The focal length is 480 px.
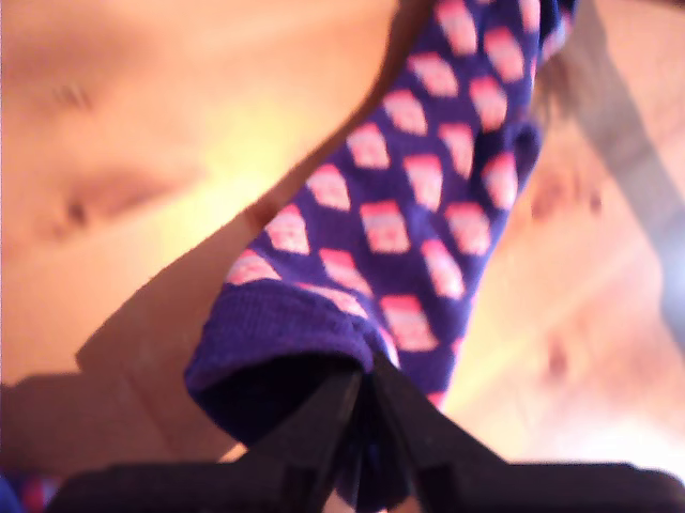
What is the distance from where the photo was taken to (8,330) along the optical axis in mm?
160

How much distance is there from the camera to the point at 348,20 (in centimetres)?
22.4

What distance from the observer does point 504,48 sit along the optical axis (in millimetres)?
228

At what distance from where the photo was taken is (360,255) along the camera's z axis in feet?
0.653

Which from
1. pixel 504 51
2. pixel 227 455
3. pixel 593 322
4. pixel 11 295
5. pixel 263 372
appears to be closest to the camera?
pixel 263 372

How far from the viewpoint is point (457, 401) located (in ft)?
0.815

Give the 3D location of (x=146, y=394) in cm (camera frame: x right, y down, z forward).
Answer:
(-7.7, 4.8, 18.0)

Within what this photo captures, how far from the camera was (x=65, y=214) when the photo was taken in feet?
0.554

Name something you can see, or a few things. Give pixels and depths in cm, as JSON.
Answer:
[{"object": "sock", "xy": [416, 214], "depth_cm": 20.6}]

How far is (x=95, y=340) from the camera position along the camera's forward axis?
0.172m

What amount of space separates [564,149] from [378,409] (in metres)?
0.241

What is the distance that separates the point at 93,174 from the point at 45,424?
0.088m

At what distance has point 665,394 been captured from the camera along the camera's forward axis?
33.2 cm

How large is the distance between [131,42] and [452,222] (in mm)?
146

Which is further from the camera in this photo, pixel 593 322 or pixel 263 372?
pixel 593 322

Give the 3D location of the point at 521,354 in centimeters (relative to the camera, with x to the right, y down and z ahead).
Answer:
(9.3, 4.9, 27.1)

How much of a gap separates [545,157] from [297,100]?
0.507 ft

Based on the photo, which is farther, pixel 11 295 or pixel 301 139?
pixel 301 139
